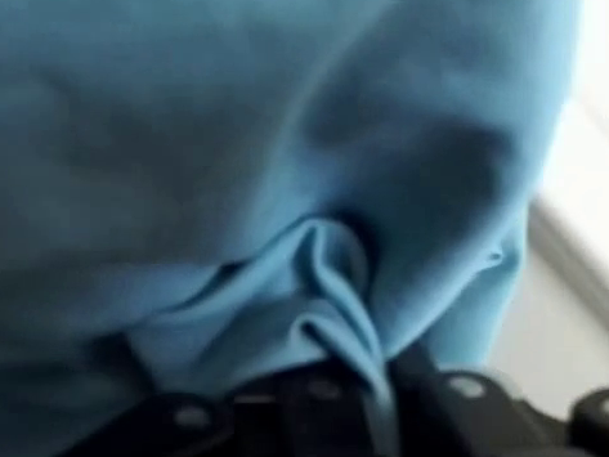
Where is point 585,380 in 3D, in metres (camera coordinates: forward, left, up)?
(0.325, -0.090, -0.050)

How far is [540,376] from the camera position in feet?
1.080

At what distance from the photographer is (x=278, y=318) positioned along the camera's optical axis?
0.406ft

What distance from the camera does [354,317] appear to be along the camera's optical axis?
127mm

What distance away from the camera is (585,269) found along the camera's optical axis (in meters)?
0.293

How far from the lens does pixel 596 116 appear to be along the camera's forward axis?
0.931 feet

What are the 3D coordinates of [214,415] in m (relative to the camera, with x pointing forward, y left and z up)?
(0.119, 0.012, -0.024)

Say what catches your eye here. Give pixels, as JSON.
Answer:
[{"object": "cloth", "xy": [70, 37]}]

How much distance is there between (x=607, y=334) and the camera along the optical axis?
0.311m

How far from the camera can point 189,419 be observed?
4.60 inches

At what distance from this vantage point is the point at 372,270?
130 millimetres
